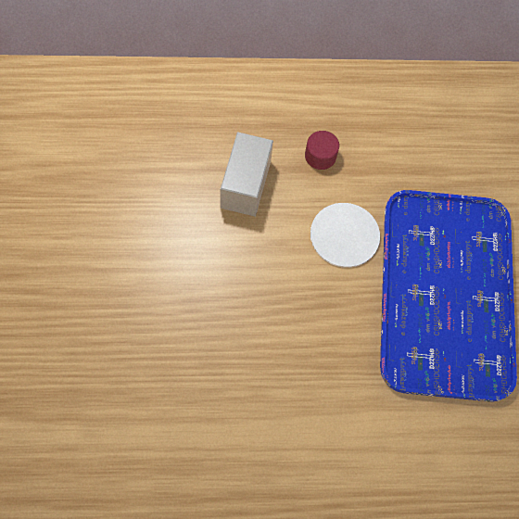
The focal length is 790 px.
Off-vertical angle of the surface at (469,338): 90°
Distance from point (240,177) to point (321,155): 118 millimeters
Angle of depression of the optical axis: 68°
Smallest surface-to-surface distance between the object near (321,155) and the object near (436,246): 88 millimeters
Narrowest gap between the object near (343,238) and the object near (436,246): 6 millimeters
